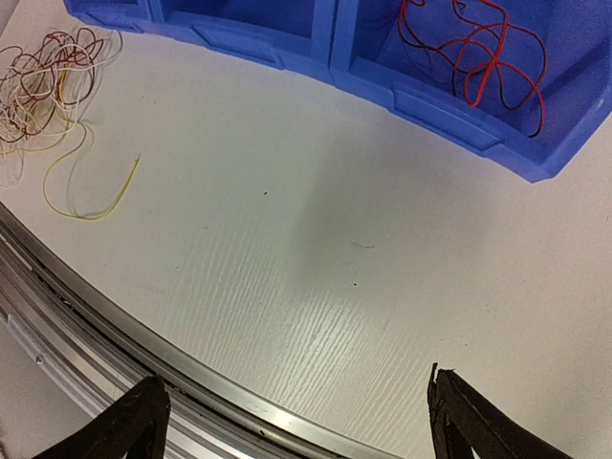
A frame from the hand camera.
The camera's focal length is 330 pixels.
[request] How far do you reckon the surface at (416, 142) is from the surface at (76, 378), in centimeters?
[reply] Approx. 40.3 cm.
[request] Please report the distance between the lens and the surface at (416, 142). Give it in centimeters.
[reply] Approx. 22.4 cm.
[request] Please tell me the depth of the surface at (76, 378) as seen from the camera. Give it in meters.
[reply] Approx. 0.279 m.
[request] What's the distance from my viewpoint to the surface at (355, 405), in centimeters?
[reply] Approx. 23.2 cm.
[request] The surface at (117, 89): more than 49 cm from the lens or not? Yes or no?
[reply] No.
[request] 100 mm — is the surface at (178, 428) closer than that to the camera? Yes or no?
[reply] No.
